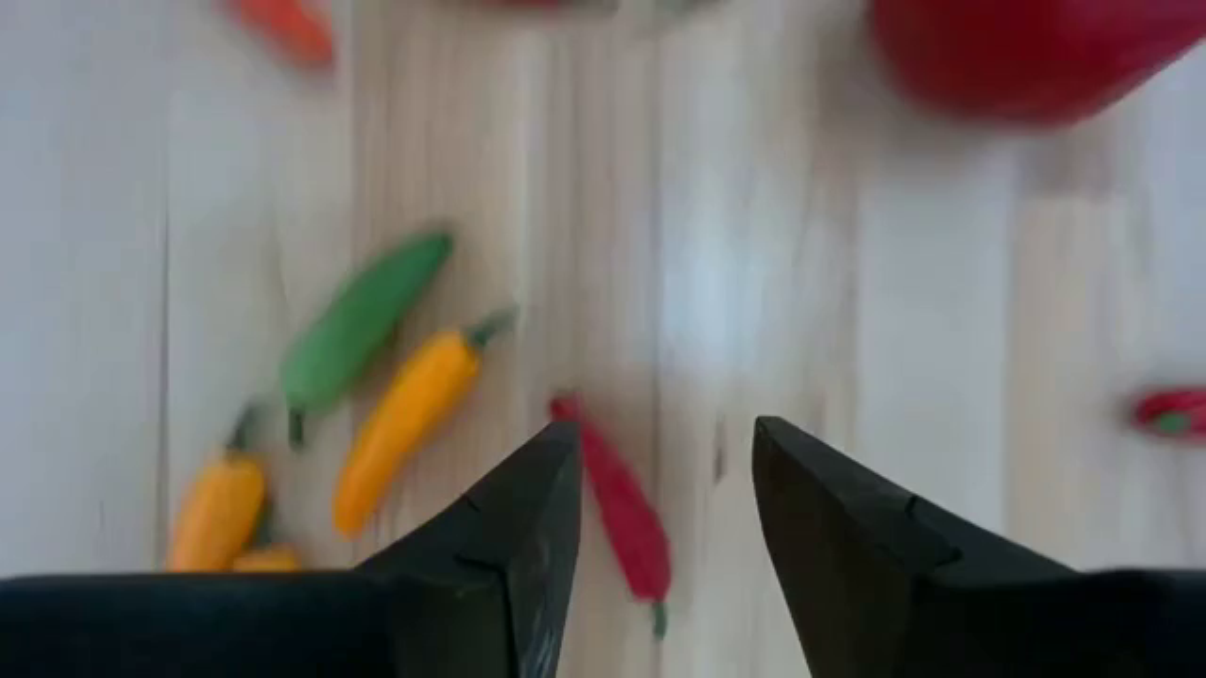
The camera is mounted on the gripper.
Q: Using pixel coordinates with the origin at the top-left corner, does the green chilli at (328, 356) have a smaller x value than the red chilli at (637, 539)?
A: yes
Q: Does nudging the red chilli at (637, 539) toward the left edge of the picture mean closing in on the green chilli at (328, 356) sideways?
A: yes
